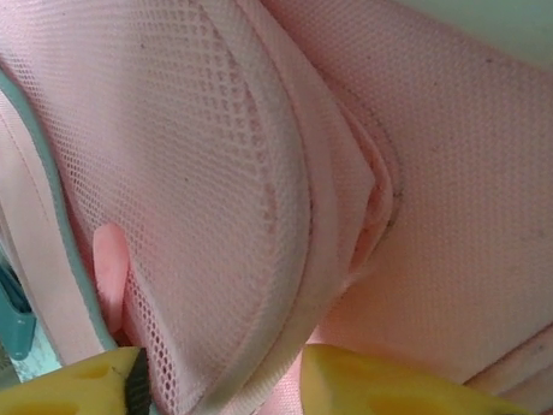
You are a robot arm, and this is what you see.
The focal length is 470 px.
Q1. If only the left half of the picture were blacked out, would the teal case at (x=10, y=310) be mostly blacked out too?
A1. yes

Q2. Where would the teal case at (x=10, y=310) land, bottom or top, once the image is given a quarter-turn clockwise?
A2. top

